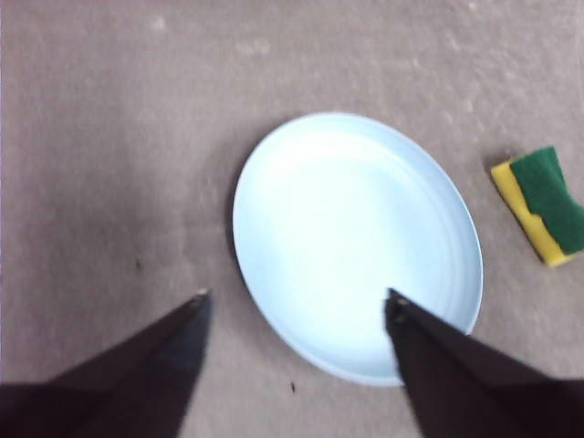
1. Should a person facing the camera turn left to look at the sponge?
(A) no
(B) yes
B
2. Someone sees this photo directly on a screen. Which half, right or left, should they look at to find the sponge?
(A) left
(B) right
B
